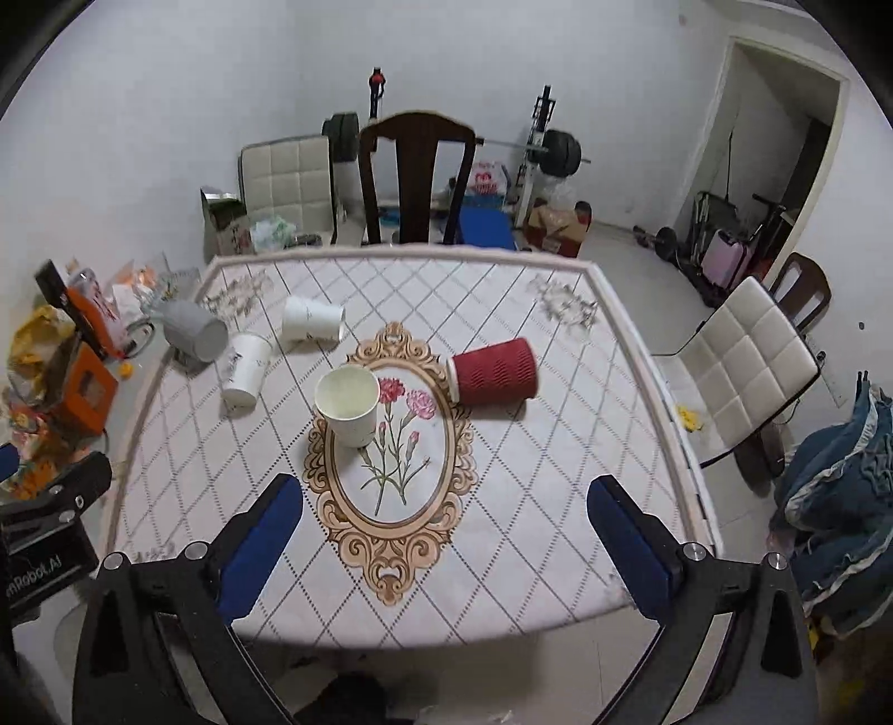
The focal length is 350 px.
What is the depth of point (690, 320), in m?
1.924
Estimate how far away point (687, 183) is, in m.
2.012
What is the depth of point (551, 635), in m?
0.802
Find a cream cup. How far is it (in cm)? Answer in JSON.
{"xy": [346, 405], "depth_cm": 38.3}
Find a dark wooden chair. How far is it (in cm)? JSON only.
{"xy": [416, 178], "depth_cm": 110.9}
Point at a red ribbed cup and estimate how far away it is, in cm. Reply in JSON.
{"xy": [494, 370], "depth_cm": 43.3}
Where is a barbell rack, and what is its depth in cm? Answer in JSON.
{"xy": [550, 145], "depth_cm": 163.8}
